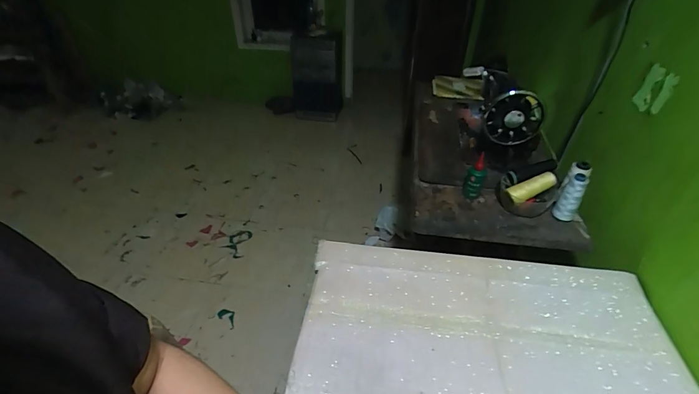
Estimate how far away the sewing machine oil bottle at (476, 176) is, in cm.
86.7
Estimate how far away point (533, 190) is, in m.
0.81
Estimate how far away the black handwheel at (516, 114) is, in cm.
85.8
